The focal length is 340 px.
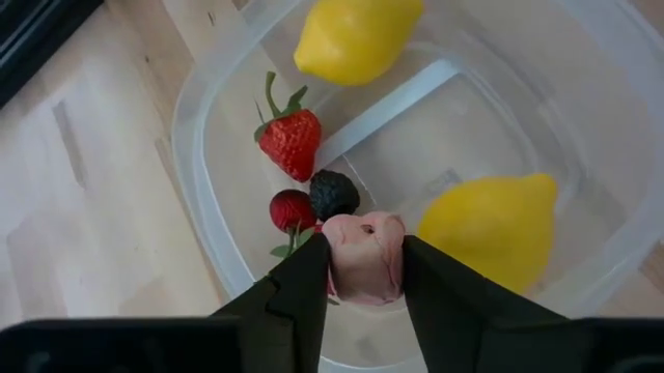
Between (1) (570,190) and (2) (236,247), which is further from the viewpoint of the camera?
(2) (236,247)

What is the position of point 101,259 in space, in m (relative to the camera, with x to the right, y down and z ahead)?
(-0.179, 0.053, 0.255)

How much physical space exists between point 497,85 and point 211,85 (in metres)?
0.176

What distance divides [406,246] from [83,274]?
0.277 metres

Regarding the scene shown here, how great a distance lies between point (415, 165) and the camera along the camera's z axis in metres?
0.176

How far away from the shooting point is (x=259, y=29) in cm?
22.0

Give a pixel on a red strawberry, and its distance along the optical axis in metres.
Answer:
[291,140], 0.161 metres

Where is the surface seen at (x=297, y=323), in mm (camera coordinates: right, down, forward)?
(-7, 23, 59)

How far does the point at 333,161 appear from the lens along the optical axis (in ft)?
0.622

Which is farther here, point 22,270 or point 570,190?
point 22,270

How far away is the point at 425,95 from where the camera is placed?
0.581 feet

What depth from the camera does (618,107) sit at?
158 millimetres

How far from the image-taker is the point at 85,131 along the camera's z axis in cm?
28.5

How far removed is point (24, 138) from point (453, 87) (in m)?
0.382

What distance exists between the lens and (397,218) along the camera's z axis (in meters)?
0.101

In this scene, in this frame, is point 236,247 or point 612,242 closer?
point 612,242

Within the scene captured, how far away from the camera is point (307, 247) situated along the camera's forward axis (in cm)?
9.3

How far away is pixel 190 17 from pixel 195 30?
0.016m
